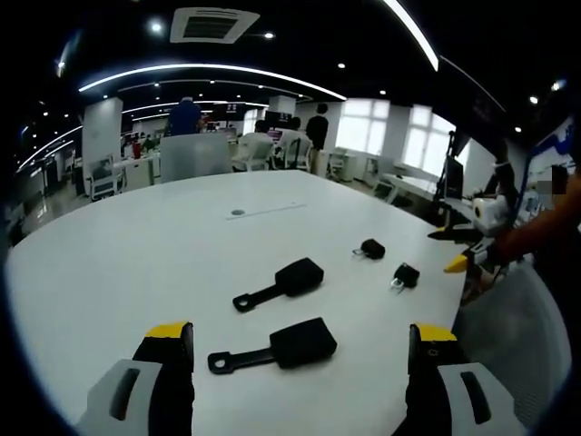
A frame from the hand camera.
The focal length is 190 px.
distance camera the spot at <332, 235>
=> 19.5in, roughly.
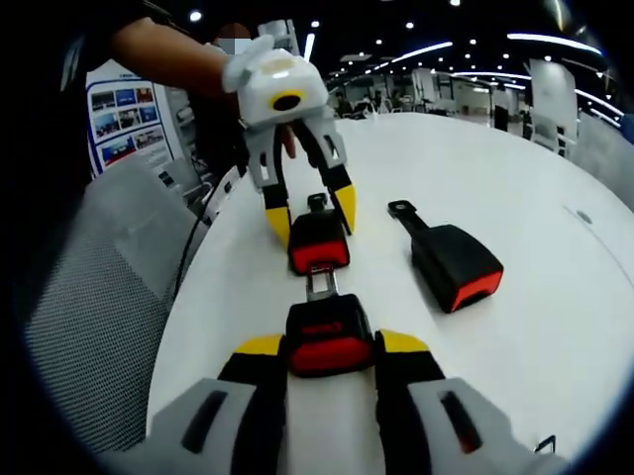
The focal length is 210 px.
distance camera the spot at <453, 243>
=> 5.2in, roughly.
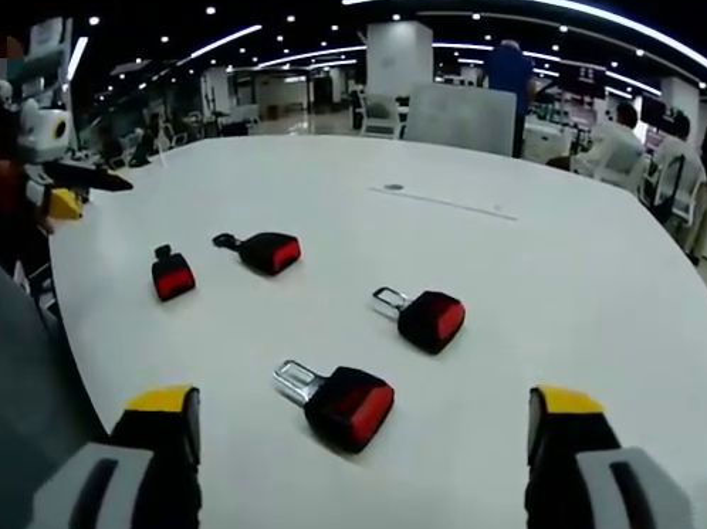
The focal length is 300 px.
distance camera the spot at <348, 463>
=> 6.2in, roughly.
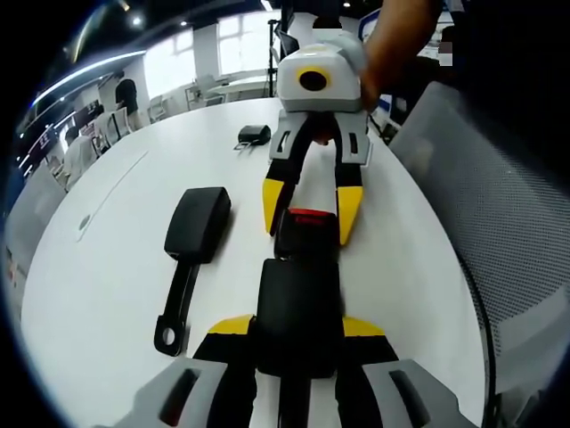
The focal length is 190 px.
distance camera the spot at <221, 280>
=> 5.6in, roughly.
